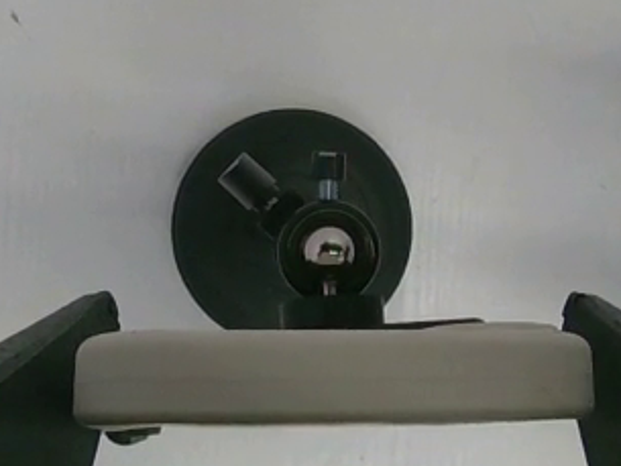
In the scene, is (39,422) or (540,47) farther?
(540,47)

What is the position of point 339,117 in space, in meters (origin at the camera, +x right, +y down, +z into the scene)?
(0.014, -0.056, 0.382)

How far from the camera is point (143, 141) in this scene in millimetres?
377

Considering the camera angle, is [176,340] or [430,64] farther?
[430,64]

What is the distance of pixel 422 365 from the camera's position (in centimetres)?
10.9

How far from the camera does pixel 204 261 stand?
1.211 ft

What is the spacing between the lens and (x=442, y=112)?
1.267 feet

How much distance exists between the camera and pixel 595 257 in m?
0.39

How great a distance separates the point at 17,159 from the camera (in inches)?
14.70

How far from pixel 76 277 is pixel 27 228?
0.03m

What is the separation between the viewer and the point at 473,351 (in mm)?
110

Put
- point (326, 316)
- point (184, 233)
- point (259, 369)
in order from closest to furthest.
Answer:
point (259, 369)
point (326, 316)
point (184, 233)

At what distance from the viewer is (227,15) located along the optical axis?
0.38 metres

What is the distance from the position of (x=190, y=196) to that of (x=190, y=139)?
0.03 metres

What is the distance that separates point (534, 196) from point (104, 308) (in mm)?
288

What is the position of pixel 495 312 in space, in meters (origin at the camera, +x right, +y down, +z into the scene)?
(0.091, 0.039, 0.390)

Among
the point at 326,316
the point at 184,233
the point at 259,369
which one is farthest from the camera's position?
the point at 184,233

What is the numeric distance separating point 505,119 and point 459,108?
0.079ft

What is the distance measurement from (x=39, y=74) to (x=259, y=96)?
102 millimetres

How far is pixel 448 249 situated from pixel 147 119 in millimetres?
156

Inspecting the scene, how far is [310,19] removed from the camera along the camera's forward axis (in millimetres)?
381

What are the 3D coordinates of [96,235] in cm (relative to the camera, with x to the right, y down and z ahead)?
(-9.9, 0.1, 37.7)

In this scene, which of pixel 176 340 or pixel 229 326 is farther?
pixel 229 326
